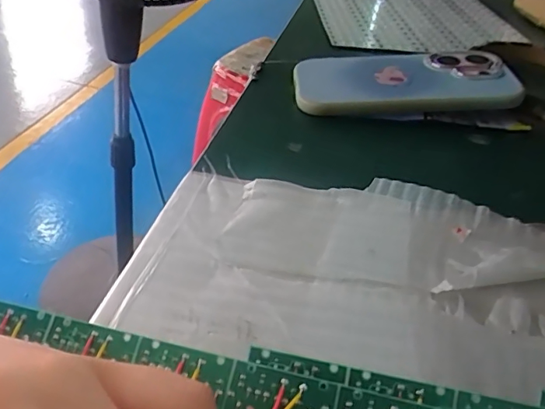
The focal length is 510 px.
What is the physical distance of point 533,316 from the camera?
0.737 feet

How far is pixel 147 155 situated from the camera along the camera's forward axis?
95.8 cm

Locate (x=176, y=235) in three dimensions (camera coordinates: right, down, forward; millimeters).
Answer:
(-47, 16, 251)

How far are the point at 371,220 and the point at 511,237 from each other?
71mm

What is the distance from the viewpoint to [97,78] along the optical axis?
1.887 m

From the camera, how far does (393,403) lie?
157 millimetres

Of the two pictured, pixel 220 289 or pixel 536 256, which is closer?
pixel 220 289

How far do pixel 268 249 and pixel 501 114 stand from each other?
0.229m

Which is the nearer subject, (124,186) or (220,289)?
(220,289)

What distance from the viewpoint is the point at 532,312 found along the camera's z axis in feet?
0.741

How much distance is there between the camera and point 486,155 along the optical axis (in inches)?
15.16

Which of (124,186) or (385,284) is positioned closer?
(385,284)

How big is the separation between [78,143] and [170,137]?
41.9 cm

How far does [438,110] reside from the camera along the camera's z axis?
36.7cm

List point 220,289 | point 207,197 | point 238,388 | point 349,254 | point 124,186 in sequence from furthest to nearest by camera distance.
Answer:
point 124,186 → point 207,197 → point 349,254 → point 220,289 → point 238,388

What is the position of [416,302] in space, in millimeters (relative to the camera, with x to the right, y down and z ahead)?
(64, 44, 225)

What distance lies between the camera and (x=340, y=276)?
0.773 feet

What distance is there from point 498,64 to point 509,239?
19.8cm

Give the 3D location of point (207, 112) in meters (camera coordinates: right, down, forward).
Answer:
(-0.157, -0.222, 1.223)

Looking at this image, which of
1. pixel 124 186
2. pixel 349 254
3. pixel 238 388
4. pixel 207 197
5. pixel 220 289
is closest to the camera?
pixel 238 388

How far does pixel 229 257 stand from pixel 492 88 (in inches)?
10.00

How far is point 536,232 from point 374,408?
0.530 feet

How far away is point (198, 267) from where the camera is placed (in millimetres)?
235
